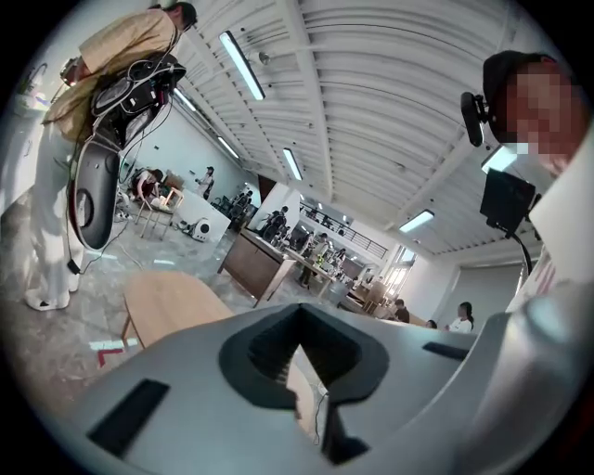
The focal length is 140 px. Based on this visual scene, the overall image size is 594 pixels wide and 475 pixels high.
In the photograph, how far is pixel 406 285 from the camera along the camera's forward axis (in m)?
3.603

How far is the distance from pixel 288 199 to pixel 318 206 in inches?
39.11

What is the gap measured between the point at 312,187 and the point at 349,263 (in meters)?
2.618

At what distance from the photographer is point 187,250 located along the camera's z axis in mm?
1707

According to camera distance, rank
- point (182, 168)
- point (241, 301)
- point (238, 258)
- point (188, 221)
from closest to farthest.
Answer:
point (241, 301) → point (238, 258) → point (188, 221) → point (182, 168)

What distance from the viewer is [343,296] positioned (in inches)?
156.97

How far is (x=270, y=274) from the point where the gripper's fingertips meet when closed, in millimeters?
1536

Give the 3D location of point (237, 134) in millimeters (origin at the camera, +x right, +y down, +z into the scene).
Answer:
(-1828, -3124, 3476)

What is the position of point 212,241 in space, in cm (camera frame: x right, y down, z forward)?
(-174.3, 7.6, 259.4)

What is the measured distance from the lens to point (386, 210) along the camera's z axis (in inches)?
118.48

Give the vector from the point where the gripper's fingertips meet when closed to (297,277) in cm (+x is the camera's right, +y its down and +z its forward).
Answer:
(-1.2, 110.5, 384.1)

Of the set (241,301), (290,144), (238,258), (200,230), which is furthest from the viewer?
(290,144)

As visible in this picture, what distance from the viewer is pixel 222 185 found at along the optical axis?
4.259 m

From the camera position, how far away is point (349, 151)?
213.5cm

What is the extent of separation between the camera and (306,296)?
2986 millimetres

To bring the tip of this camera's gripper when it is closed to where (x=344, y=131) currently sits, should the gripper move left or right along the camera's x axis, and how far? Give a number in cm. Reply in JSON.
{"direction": "right", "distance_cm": 71.5}

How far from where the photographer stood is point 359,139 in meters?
1.767

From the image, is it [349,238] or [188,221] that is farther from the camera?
[349,238]

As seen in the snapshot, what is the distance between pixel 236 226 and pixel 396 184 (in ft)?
14.194

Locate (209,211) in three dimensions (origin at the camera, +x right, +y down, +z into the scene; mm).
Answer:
(-1850, -565, 2624)

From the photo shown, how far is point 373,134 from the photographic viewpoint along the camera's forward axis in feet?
5.072

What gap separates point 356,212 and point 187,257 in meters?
3.927

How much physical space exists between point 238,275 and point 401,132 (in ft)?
8.888

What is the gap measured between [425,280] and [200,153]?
25.431 feet

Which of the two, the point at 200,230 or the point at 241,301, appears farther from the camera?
the point at 200,230

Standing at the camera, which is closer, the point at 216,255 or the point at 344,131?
the point at 344,131

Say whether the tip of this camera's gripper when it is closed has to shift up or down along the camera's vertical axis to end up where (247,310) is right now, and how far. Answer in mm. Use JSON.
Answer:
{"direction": "down", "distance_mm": 757}
